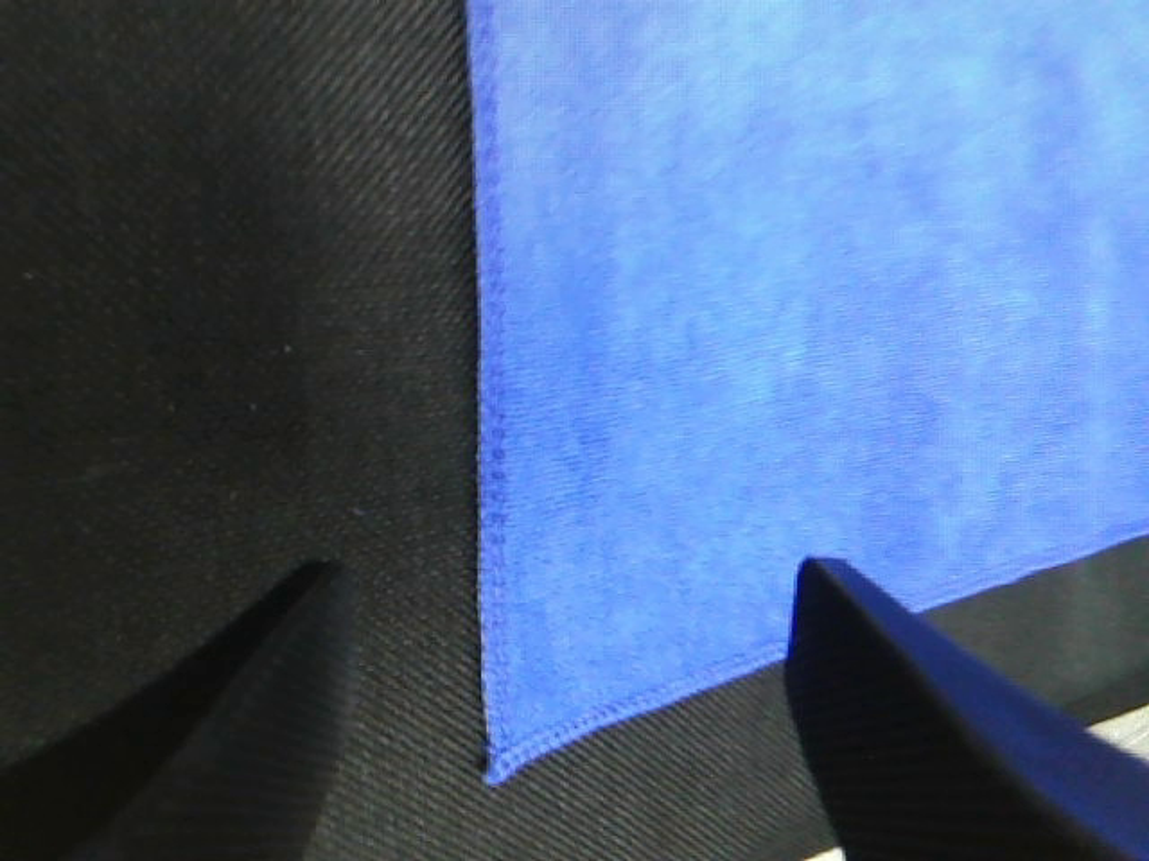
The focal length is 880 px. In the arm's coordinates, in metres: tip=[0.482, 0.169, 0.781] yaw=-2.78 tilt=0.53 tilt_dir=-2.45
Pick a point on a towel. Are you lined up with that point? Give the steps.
Towel: at (815, 252)
Spot straight below the gripper: (430, 508)
Offset right in the image: about 0.098 m
Offset up in the image: about 0.047 m
Image right, in the arm's axes = (cos(yaw), sin(yaw)) = (cos(-2.78), sin(-2.78)) = (-0.935, -0.354)
Image up, in the arm's axes = (-sin(yaw), cos(yaw)) = (0.354, -0.935)
Move = offset right * image right + offset up * image up = 0.098 * (-0.935, -0.354) + 0.047 * (0.354, -0.935) = (-0.075, -0.079) m
Target = tip + move = (0.482, 0.169) + (-0.075, -0.079) = (0.407, 0.090) m
Length of the move = sqrt((-0.075)^2 + (-0.079)^2) = 0.109 m
Lined up (within 0.02 m)? 0.109 >= 0.02, so no
